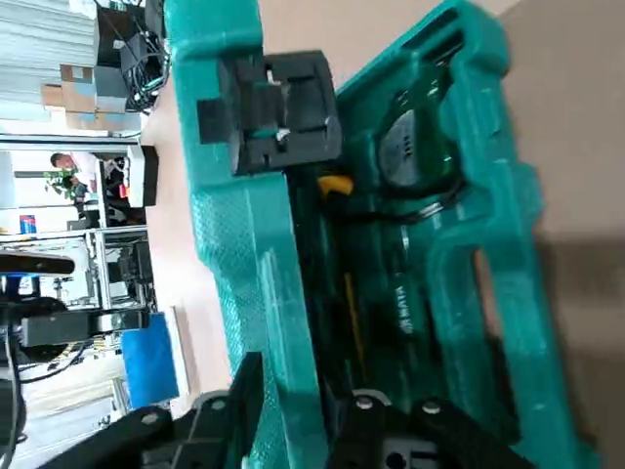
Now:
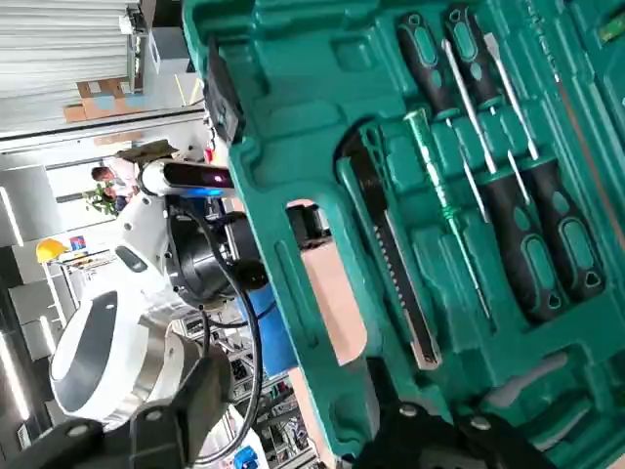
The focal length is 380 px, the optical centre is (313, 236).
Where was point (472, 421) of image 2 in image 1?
on the gripper
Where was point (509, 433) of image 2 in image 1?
on the gripper
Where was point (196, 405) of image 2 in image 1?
on the gripper
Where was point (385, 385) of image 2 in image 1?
on the gripper
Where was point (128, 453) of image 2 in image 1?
on the gripper
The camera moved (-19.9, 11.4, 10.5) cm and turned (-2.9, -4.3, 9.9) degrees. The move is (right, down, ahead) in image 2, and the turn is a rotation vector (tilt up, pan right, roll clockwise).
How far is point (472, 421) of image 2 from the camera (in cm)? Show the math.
Match in image 1: it moves with the camera, so can't triangulate
Depth: about 9.8 cm
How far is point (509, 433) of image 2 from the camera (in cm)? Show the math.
Match in image 1: it moves with the camera, so can't triangulate
Depth: about 9.3 cm
